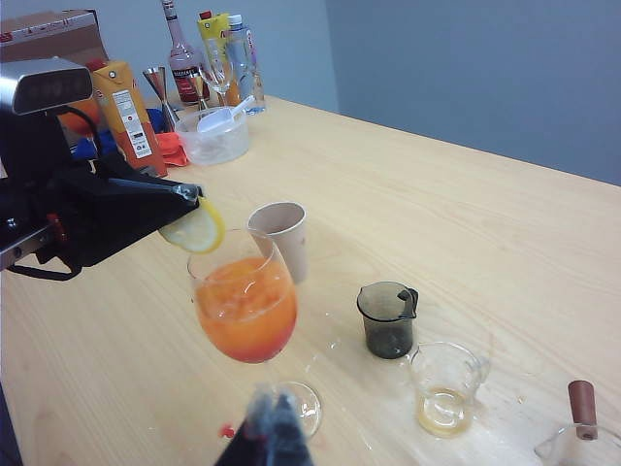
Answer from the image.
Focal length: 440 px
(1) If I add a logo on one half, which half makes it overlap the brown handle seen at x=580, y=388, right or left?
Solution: right
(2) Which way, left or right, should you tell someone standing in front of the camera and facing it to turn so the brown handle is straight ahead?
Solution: left
